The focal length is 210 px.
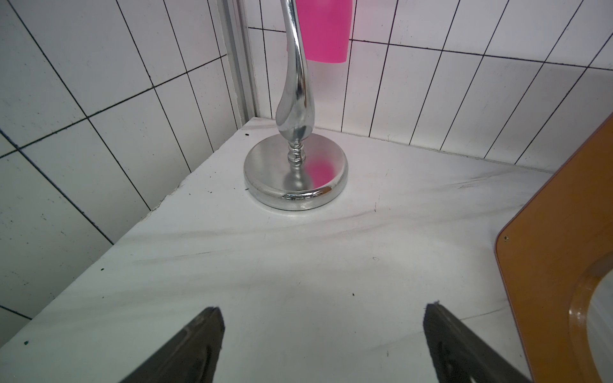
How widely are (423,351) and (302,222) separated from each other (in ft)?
0.501

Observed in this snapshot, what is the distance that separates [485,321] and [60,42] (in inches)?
17.07

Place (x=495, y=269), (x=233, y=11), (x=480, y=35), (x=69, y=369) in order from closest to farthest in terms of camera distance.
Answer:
(x=69, y=369) → (x=495, y=269) → (x=480, y=35) → (x=233, y=11)

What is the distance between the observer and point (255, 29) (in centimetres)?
37.0

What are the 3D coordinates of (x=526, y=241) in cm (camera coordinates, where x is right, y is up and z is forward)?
(19.7, -4.3, 19.9)

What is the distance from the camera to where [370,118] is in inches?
15.52

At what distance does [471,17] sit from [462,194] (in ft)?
0.726

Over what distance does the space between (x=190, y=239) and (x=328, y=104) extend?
30.9 cm

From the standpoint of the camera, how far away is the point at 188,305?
0.597ft

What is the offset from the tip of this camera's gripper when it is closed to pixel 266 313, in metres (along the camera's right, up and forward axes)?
(-0.040, -0.046, 0.086)

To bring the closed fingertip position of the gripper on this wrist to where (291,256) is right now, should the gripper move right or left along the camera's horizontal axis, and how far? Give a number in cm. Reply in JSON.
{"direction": "left", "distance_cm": 2.3}

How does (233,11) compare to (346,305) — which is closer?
(346,305)

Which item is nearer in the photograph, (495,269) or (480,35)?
(495,269)

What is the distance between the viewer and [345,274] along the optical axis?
0.684 feet

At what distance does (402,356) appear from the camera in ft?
0.539

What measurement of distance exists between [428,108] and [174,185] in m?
0.422

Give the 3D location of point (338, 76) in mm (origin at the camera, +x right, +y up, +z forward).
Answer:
(43, 187, 372)

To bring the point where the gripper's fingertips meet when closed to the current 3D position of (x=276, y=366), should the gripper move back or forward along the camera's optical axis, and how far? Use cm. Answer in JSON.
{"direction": "forward", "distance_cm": 6.1}

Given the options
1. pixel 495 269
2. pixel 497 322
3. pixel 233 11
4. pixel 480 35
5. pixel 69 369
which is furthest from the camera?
pixel 233 11

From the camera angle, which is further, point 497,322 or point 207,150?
point 207,150

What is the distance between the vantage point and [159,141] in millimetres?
293

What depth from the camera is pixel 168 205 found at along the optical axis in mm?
262

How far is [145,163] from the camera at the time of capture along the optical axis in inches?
11.10

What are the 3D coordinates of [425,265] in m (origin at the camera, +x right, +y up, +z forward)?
(0.112, -0.070, 0.218)

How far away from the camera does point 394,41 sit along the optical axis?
32.3 centimetres

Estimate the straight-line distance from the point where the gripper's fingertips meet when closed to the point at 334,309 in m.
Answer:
0.103

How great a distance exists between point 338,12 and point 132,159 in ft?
1.031
